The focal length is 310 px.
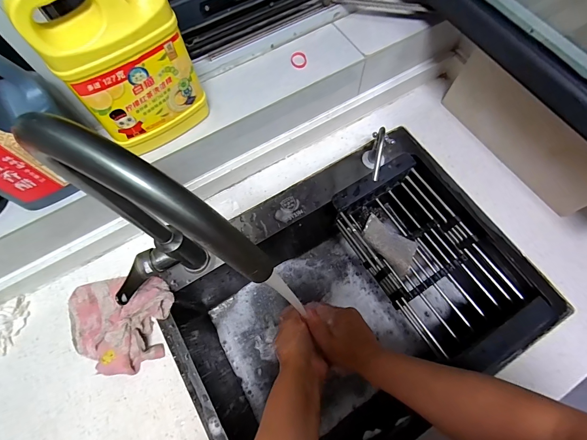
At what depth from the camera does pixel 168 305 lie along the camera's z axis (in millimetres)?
524

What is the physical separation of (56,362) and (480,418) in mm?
595

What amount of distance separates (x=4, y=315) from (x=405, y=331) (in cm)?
74.8

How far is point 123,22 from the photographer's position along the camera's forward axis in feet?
1.09

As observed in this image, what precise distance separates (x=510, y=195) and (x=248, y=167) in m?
0.51

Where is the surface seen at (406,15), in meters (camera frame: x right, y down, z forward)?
(0.204, -0.370, 0.567)

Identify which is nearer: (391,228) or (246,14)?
(246,14)

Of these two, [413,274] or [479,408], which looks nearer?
[479,408]

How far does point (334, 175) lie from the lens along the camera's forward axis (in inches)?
24.78

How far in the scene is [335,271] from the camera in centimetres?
75.4

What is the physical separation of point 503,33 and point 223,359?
74.3 cm

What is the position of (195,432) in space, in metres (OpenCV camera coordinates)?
(-0.143, 0.310, 0.458)

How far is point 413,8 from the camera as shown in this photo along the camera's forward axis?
0.56 m

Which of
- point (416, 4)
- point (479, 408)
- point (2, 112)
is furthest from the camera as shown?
point (416, 4)

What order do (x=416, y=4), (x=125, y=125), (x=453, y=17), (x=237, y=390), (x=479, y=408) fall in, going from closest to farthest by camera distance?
(x=479, y=408)
(x=125, y=125)
(x=453, y=17)
(x=416, y=4)
(x=237, y=390)

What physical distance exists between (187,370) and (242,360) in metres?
0.20

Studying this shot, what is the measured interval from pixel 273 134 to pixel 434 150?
330 mm

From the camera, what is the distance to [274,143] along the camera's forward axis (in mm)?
592

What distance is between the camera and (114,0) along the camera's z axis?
321 millimetres

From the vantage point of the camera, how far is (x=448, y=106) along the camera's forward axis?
26.82 inches

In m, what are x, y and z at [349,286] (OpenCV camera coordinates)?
(0.131, 0.157, 0.739)

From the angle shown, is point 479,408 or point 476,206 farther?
point 476,206

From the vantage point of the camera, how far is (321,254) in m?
0.77
